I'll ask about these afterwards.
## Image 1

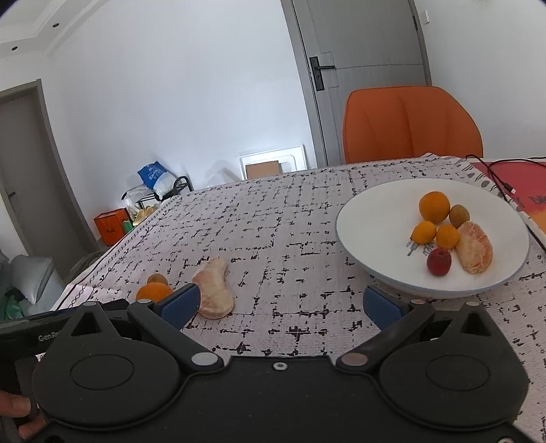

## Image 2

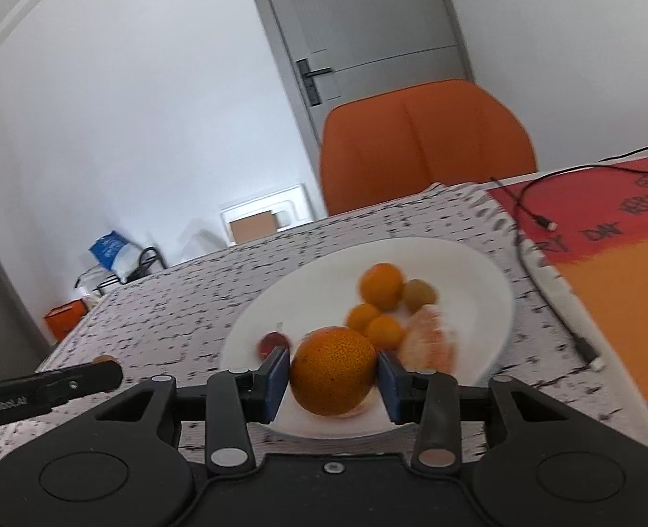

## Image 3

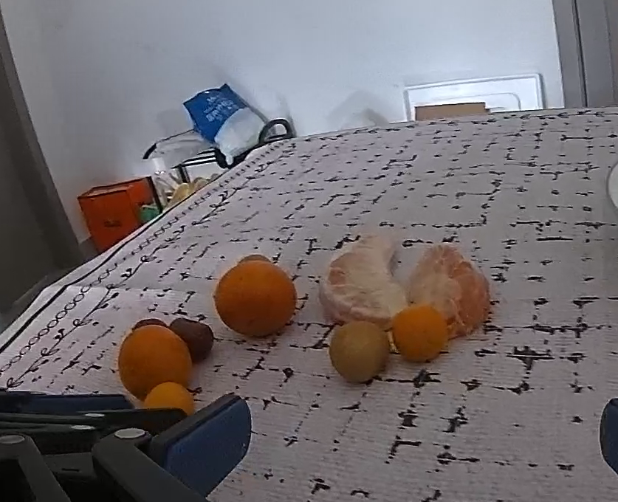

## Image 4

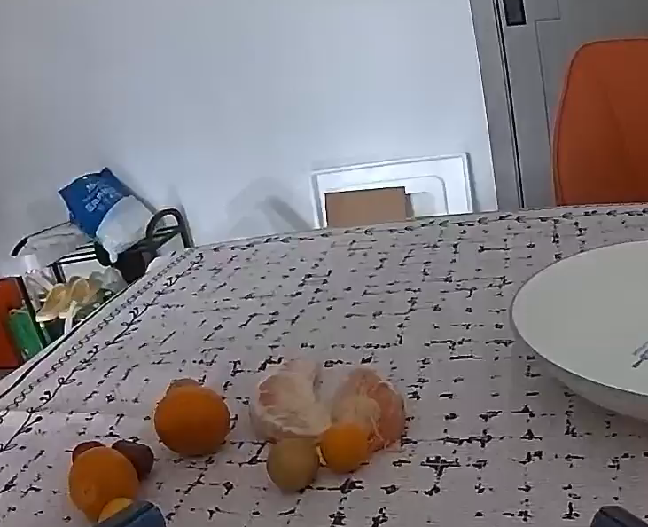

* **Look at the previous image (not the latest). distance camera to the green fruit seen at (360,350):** 232 mm
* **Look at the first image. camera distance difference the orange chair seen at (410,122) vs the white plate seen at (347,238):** 449 mm
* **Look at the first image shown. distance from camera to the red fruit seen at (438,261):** 190 mm
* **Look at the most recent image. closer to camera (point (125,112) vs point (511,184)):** Point (511,184)
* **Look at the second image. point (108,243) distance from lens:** 1770 mm
